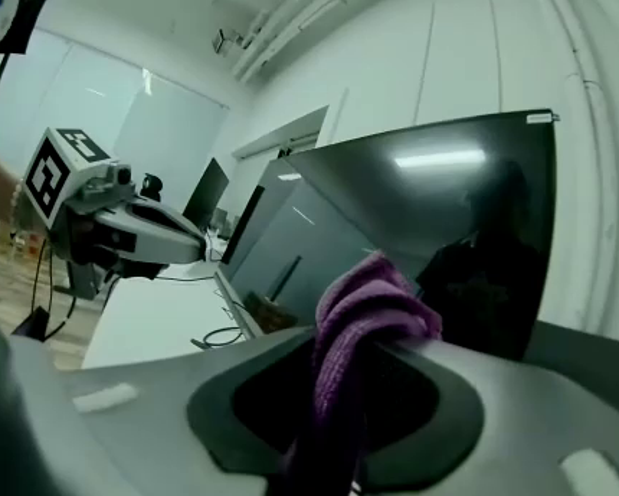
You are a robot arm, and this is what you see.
[request] Say how far the monitor at pixel (454, 211) is from the desk at pixel (151, 303). No need to be exact.
[reply] They're about 0.71 metres apart.
[request] I need to know which is nearer the camera, point (154, 98) or the desk at pixel (151, 303).
[reply] That's the desk at pixel (151, 303).
[request] Along the viewing direction, how far away is the monitor at pixel (454, 211)? No need to be exact.
[reply] Approximately 0.16 metres.
[request] Give the 3D distance separating point (148, 172) and point (229, 170). No need to be exact.
[reply] Somewhere around 1.10 metres.
[request] Depth to point (229, 170), please. No need to be exact.
[reply] 3.02 metres or so.
[request] camera to point (313, 245) distance pls
No need to be exact.
[reply] Around 0.30 metres.
[request] Determine the distance from point (350, 309) to point (154, 98). No need to be exact.
[reply] I get 3.50 metres.
